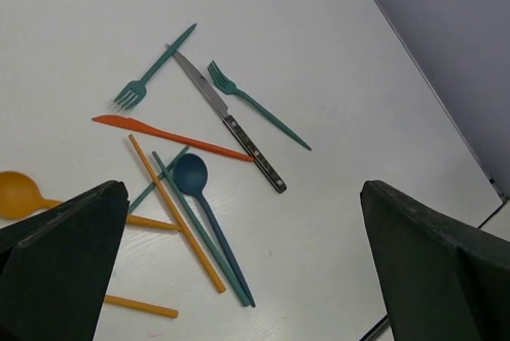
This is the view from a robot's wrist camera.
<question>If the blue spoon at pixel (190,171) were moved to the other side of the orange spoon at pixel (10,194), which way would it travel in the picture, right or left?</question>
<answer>Left</answer>
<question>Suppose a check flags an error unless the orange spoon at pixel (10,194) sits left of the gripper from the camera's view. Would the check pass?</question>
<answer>Yes</answer>
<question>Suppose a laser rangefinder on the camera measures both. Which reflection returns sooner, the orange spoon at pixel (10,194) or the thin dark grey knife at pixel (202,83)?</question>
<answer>The orange spoon</answer>
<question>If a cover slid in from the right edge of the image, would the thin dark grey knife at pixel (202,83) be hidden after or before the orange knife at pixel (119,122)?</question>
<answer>Before</answer>
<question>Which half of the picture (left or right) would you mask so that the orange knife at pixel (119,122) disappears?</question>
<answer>Left</answer>
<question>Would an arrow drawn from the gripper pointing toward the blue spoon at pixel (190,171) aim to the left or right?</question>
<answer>Left</answer>
